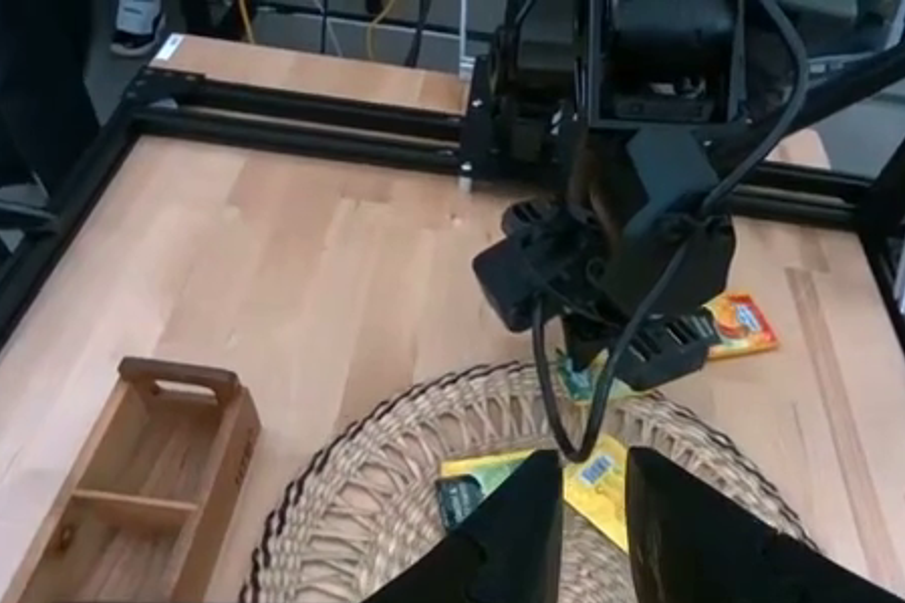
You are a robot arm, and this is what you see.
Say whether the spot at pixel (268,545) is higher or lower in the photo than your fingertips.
lower

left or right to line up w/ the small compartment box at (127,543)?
left

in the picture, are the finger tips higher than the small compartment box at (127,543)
yes

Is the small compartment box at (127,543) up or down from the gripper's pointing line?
down

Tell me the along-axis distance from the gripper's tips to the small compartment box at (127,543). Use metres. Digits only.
0.23

